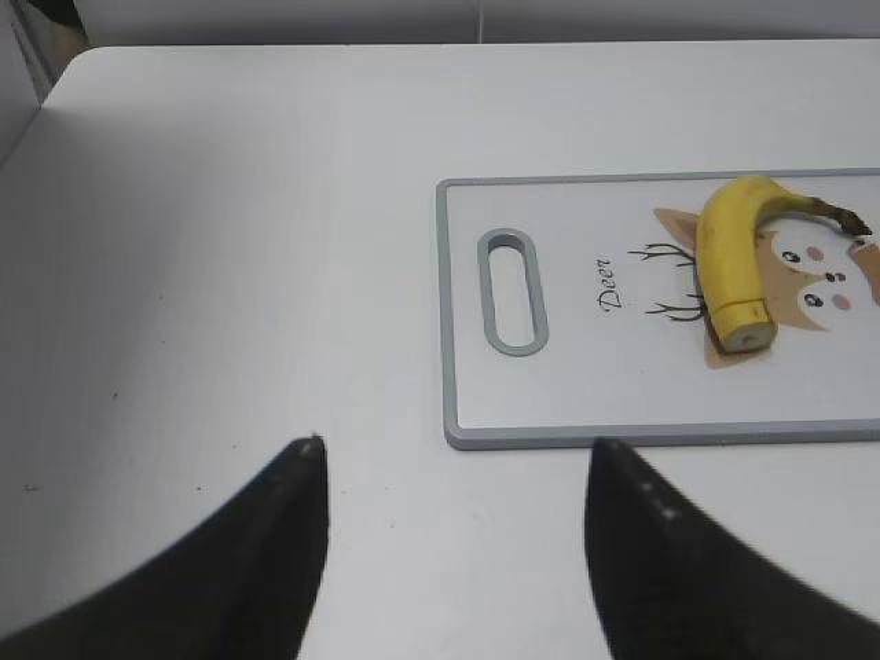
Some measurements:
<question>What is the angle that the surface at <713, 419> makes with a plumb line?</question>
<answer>89 deg.</answer>
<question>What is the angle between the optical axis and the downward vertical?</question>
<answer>38 deg.</answer>
